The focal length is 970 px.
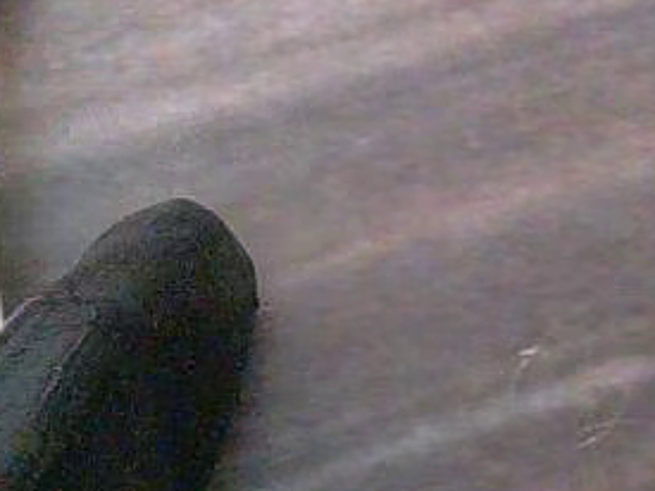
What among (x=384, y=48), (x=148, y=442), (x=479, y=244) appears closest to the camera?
(x=148, y=442)

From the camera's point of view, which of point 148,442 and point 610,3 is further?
point 610,3

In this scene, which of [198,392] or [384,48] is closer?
[198,392]

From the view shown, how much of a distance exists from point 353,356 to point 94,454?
3.5 cm

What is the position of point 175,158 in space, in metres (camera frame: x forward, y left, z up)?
(0.120, 0.018, 0.011)

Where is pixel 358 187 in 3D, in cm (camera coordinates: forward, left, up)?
(11.4, -0.4, 0.7)

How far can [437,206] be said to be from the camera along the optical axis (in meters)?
0.112

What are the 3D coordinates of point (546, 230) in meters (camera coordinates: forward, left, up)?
(0.108, -0.025, 0.002)

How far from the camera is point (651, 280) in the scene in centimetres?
10.3

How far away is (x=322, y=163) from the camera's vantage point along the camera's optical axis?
4.61 inches

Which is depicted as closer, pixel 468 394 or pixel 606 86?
pixel 468 394

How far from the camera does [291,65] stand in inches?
5.02

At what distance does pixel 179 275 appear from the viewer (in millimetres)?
89

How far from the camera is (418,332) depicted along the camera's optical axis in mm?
102

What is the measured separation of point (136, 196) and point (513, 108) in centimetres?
4.7

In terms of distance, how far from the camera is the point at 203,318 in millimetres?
92

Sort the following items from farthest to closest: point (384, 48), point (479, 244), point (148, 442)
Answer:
point (384, 48) → point (479, 244) → point (148, 442)

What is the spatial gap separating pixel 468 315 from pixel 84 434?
4.5 cm

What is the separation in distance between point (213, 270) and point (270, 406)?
15 mm

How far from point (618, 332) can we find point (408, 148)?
0.034m

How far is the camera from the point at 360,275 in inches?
4.21

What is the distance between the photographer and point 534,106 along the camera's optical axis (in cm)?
11.9

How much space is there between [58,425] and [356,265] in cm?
4.5
